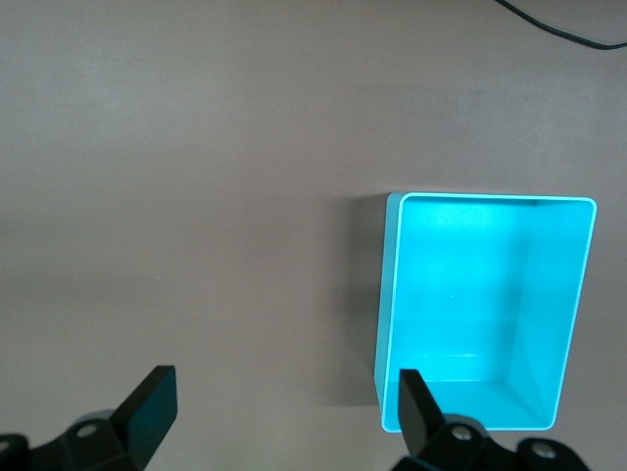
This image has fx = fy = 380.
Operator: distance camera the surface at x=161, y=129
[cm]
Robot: 49.9 cm
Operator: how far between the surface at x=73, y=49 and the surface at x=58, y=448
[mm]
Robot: 528 mm
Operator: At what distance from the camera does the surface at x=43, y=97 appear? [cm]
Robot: 48.2 cm
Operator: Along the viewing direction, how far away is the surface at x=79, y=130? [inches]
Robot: 19.4 in
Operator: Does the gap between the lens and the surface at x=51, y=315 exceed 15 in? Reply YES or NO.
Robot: YES
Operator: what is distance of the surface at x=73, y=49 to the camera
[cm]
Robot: 47.2 cm
